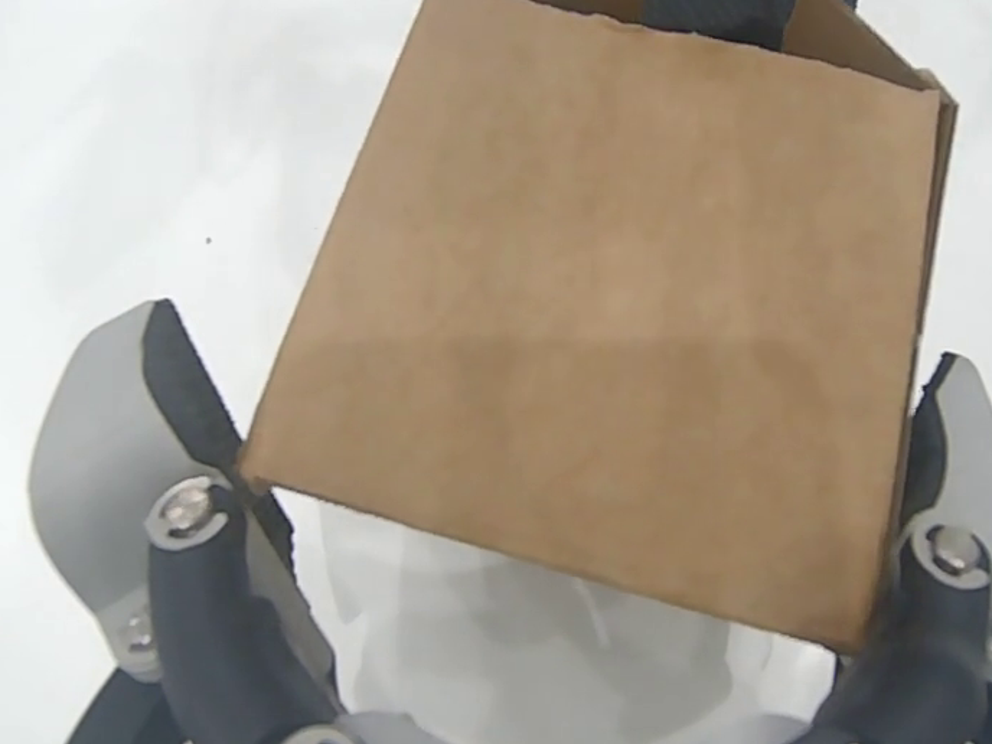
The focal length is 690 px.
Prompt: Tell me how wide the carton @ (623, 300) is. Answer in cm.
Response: 8.3 cm

